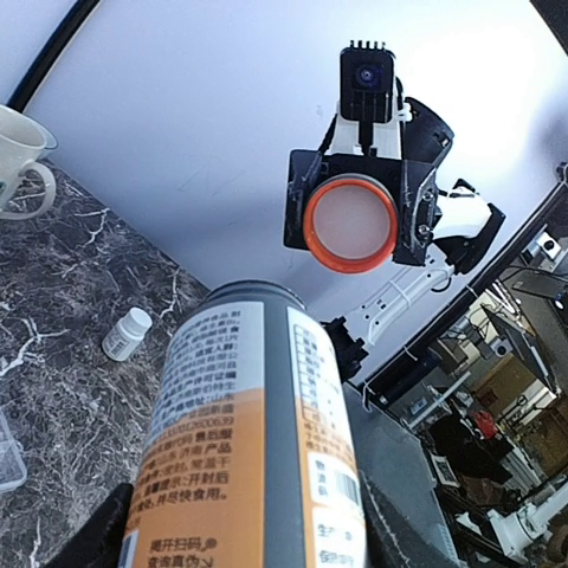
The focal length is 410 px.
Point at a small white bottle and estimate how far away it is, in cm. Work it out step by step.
Location: (123, 337)
Edges: (115, 324), (138, 344)
Span in the image = sqrt((138 - 115)^2 + (344 - 324)^2) = 30 px
Actual span: about 3.3 cm
Depth = focal length * actual span / span in the image = 410 * 3.3 / 30 = 45.1 cm
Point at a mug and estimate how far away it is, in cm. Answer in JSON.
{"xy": [0, 147], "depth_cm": 32.5}
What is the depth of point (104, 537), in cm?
6.6
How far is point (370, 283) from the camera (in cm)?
82.4
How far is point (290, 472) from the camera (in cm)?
6.6
